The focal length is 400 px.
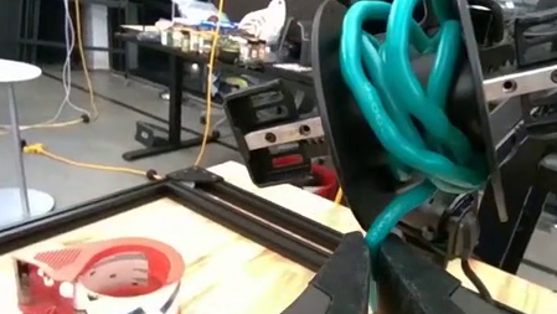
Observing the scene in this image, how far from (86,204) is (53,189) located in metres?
2.005

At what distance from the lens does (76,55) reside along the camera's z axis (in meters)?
4.302

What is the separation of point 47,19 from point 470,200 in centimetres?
462.0

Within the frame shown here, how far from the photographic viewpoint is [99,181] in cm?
241.0

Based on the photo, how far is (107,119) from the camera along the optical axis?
351.1 centimetres

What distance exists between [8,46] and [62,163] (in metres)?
2.036

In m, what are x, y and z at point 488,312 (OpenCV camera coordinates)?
(0.033, 0.024, 0.058)

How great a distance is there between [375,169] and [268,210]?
456 mm

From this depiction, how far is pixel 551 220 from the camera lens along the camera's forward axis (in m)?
2.476

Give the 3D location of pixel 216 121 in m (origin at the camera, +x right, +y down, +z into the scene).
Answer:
(-0.530, -0.310, 3.634)

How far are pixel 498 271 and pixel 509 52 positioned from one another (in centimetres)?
42.0

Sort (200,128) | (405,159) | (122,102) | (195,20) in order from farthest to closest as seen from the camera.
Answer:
(122,102), (200,128), (195,20), (405,159)

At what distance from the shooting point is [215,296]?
0.404 metres

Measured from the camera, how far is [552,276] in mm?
1984

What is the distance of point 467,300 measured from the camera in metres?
0.062

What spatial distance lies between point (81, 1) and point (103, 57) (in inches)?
26.31

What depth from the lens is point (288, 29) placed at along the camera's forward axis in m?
3.297

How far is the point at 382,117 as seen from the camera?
0.092 m

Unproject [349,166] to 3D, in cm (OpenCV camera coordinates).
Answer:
(1.7, 0.2, 9.7)

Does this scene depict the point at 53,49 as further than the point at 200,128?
Yes

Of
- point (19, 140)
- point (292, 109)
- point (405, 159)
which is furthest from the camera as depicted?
point (19, 140)

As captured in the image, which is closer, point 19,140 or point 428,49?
point 428,49

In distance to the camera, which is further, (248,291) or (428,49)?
(248,291)
